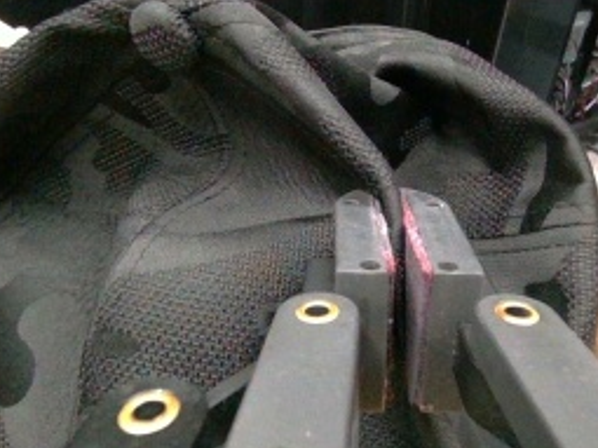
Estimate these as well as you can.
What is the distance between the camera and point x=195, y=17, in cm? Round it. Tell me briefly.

Point x=195, y=17 appears at a camera distance of 13 cm.

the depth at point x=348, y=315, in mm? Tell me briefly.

The distance from the camera to point x=348, y=315 is 71 mm.

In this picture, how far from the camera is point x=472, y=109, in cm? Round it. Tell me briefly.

Point x=472, y=109 is at a depth of 13 cm.

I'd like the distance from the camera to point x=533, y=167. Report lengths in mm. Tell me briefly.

In camera coordinates, point x=533, y=167 has a depth of 121 mm.

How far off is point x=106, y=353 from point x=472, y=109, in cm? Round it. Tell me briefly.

Point x=472, y=109 and point x=106, y=353 sit about 10 cm from each other.

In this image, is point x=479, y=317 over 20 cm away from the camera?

Nope.

